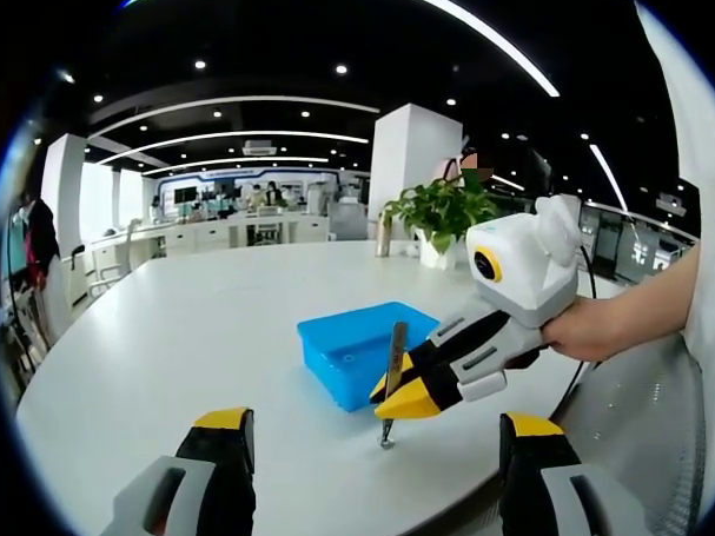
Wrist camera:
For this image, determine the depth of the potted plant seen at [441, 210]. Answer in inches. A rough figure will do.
28 in
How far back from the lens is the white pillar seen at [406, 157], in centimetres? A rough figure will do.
287 cm
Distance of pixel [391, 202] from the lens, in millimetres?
886 mm
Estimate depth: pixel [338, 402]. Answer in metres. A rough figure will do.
0.23 m
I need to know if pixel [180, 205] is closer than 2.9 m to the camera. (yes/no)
No
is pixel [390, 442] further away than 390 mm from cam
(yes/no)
No
